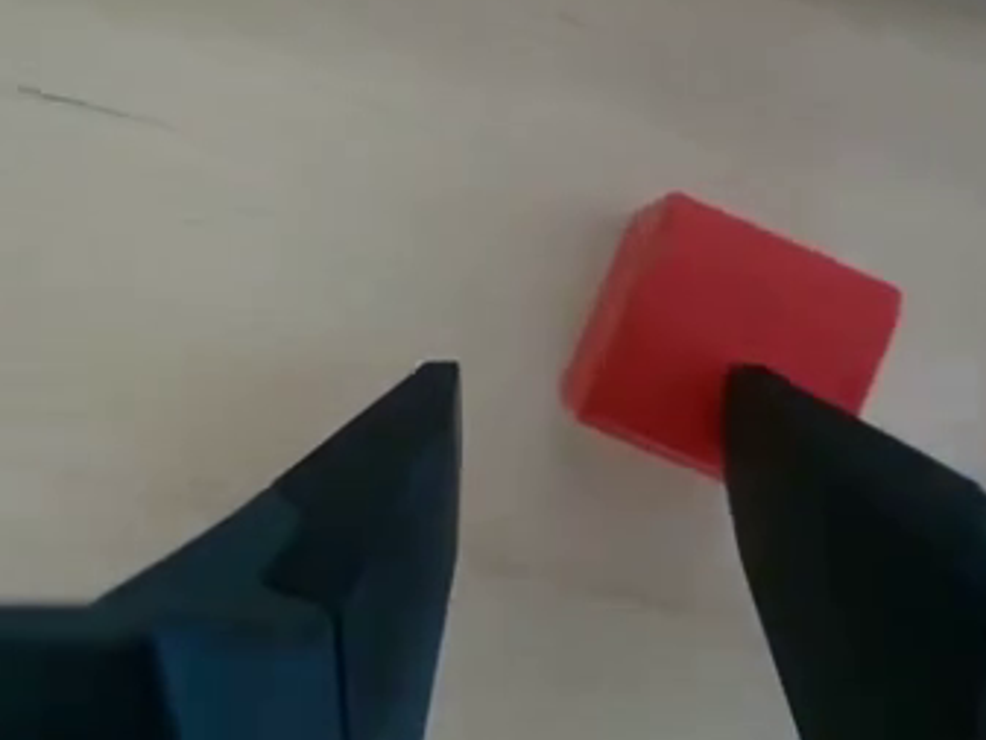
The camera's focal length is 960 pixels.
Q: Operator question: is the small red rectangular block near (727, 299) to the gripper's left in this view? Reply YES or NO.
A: NO
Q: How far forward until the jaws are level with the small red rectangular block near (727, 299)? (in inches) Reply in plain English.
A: Estimated 0.4 inches.
